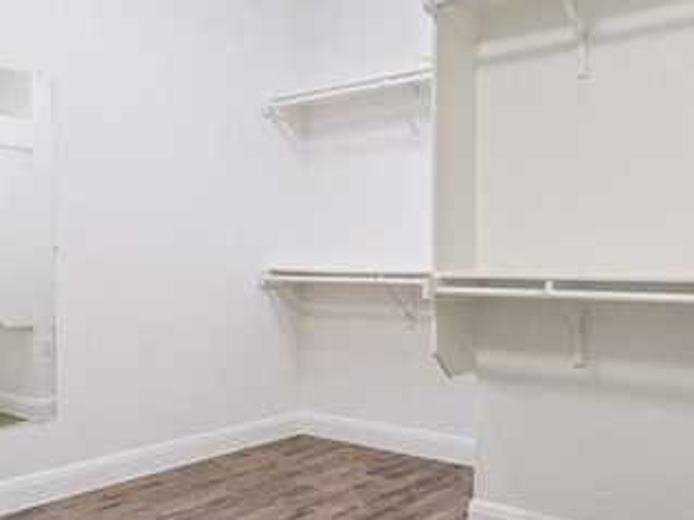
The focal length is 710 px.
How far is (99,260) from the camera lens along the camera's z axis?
132 inches

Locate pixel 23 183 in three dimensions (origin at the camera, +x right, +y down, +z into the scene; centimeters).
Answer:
(-133, -32, 311)

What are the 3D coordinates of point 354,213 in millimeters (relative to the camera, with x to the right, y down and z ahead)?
(57, -256, 3968)

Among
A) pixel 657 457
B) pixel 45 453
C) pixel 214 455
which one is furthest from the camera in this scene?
pixel 214 455

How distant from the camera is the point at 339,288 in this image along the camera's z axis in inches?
159

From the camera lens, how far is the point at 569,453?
2.33 metres

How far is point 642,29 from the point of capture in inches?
86.0

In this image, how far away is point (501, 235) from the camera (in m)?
2.51

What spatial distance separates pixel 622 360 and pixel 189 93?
254cm

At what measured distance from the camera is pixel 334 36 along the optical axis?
13.6 feet

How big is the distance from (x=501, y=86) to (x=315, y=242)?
6.14ft

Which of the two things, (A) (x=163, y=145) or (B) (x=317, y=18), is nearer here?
(A) (x=163, y=145)

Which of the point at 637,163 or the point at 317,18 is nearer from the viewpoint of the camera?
the point at 637,163

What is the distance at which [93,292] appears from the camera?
3.32 metres

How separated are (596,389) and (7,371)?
2335mm

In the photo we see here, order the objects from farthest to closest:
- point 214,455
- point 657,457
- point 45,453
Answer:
point 214,455, point 45,453, point 657,457

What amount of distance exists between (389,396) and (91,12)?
7.70 feet

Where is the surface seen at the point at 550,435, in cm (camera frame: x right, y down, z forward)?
(71, 61, 238)

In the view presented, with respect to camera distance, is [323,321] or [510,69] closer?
[510,69]

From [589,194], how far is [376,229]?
1.69 m

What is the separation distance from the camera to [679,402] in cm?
208

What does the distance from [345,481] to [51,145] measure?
1.96 m

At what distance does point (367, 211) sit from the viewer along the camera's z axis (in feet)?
12.8
